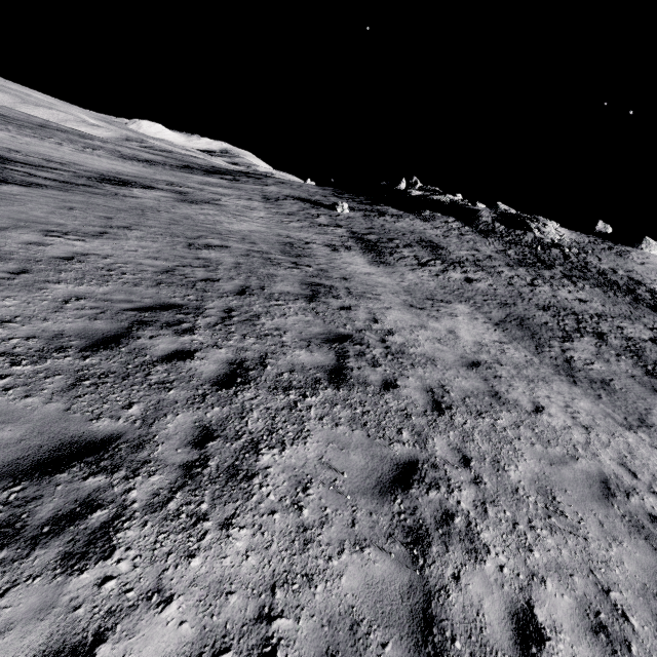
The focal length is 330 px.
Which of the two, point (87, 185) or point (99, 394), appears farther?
point (87, 185)

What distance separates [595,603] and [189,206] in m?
20.9

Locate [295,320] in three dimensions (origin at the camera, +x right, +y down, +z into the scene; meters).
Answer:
(-0.85, -0.20, 8.40)

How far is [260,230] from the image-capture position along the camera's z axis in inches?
728

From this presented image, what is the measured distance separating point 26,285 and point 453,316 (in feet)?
43.1

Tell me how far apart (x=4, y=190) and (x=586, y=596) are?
17772 millimetres

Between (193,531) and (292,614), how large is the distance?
1181 millimetres

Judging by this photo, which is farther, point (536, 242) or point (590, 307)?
point (536, 242)

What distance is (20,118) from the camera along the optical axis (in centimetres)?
3956

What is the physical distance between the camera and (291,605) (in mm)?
2951

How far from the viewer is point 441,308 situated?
46.7ft

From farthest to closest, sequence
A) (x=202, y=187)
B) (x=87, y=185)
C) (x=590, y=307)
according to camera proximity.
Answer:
(x=202, y=187) → (x=590, y=307) → (x=87, y=185)

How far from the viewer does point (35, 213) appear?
1004cm

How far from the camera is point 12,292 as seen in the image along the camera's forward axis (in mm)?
5996

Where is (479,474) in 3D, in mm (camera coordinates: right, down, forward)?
(2409, 2327, 5227)

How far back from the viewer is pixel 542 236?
4153 centimetres

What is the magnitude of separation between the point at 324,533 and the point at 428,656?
1.34 m

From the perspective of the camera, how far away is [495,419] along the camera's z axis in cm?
689

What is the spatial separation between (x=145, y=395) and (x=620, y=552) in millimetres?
7068

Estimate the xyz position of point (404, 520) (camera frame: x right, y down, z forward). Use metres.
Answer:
(0.95, 2.39, 4.07)

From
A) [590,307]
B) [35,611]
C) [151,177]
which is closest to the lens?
[35,611]

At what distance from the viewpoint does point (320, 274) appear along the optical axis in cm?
1335

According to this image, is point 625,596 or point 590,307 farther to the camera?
point 590,307
